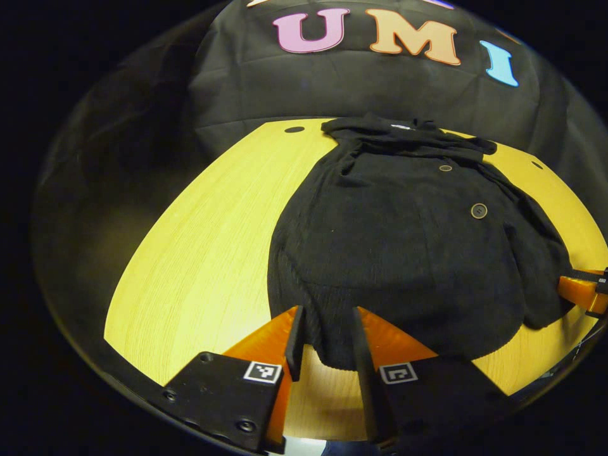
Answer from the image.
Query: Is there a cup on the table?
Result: No, I don't see a cup.
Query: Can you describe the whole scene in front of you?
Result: A black ribbed garment with round buttons is spread out on a yellowish wooden table. Behind it hangs a dark cloth with colourful letters, including U, M and I. My gripper's black and orange jaws are at the bottom, and part of another orange and black gripper shows at the right edge.
Query: Distance of the yellow wooden table at (205, 253) from the lens?
Result: Somewhere near 200 mm.
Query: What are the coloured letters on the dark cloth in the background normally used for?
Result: They are normally used to spell out words or names as a decoration or sign.
Query: For this image, determine the depth of the surface at (459, 333).
Result: Looks like 96 mm.
